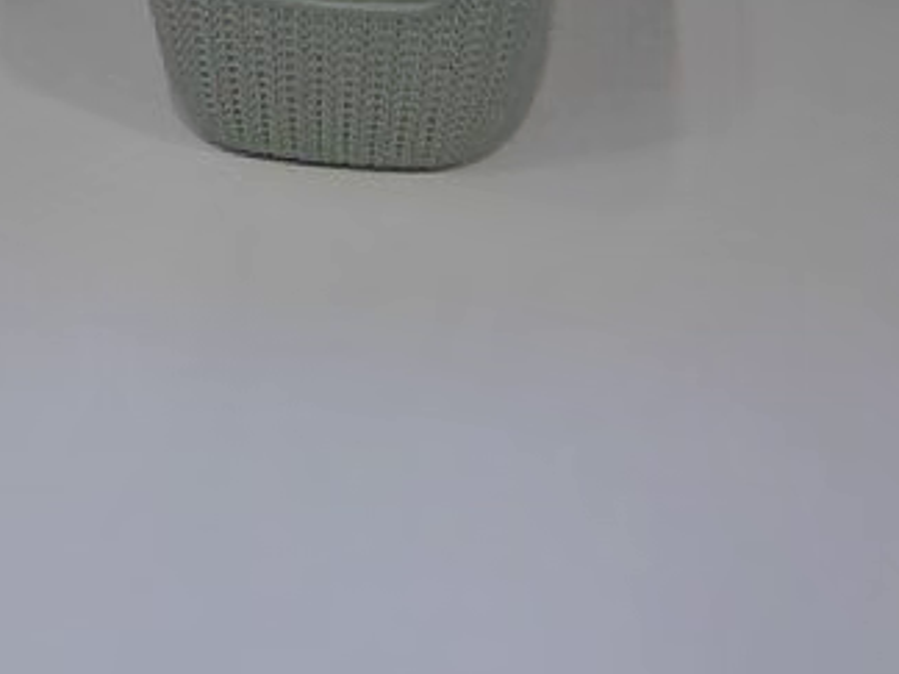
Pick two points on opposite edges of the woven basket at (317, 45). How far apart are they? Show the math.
Real span ≈ 14.2 cm
Edge pixels: (159, 45), (548, 45)
Span in the image = 548 − 159 = 389 px
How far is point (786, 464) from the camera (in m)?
0.44
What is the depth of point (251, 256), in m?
0.49
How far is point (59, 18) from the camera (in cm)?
58.0
